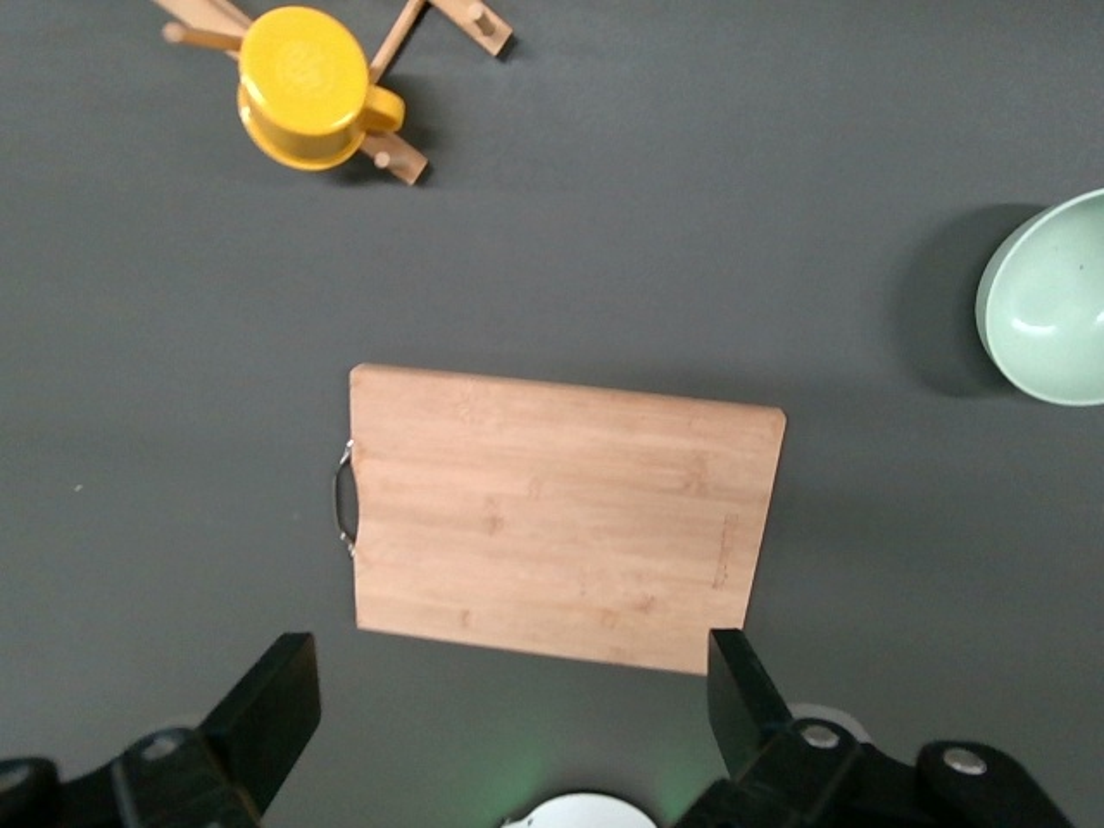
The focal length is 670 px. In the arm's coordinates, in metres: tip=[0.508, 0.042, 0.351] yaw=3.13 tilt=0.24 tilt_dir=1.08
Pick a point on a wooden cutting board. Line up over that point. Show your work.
Wooden cutting board: at (570, 521)
Where the gripper would land: (595, 364)
Offset right in the picture ≈ -0.020 m
Offset up in the picture ≈ -0.126 m
Picture right, in the arm's axes = (cos(yaw), sin(yaw)) = (cos(3.13), sin(3.13)) = (-1.000, 0.012)
Picture up, in the arm's axes = (-sin(yaw), cos(yaw)) = (-0.012, -1.000)
Move = offset right * picture right + offset up * picture up = -0.020 * (-1.000, 0.012) + (-0.126) * (-0.012, -1.000) = (0.022, 0.126) m
Goal = tip + move = (0.508, 0.042) + (0.022, 0.126) = (0.530, 0.168) m
Distance to move = sqrt(0.022^2 + 0.126^2) = 0.128 m
Already lined up (within 0.02 m)? 0.128 >= 0.02, so no
